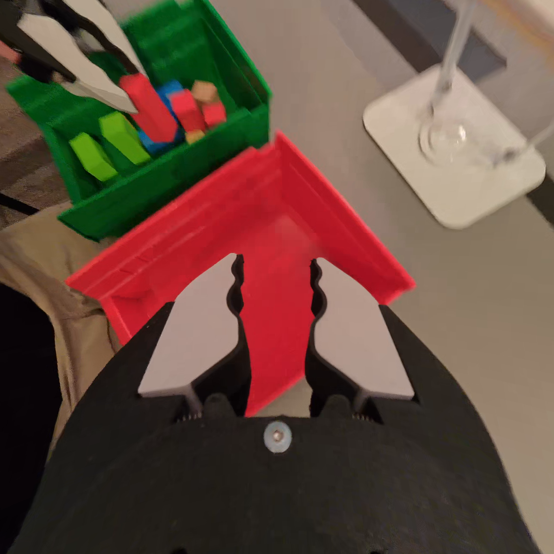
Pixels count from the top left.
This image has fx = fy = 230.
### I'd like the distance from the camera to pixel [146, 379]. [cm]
Pixel [146, 379] is at a depth of 6.4 cm.

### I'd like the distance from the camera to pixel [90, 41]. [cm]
Pixel [90, 41] is at a depth of 25.3 cm.

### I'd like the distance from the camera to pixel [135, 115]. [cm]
Pixel [135, 115] is at a depth of 27.5 cm.

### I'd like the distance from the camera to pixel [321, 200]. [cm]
Pixel [321, 200] is at a depth of 26.1 cm.

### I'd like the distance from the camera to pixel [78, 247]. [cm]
Pixel [78, 247] is at a depth of 38.8 cm.

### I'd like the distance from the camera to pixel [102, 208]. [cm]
Pixel [102, 208] is at a depth of 27.7 cm.

